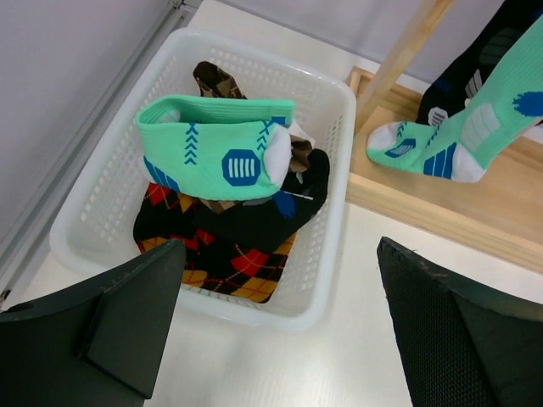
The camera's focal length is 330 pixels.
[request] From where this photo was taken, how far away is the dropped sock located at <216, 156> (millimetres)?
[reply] 373 millimetres.
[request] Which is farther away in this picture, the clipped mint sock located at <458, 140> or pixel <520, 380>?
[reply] The clipped mint sock located at <458, 140>.
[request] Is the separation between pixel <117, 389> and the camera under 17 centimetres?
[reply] Yes.
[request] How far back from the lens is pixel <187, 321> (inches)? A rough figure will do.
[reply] 15 inches.
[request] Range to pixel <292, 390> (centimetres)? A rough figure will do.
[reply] 37 centimetres.
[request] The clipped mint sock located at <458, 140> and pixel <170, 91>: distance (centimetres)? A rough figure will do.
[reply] 37 centimetres.
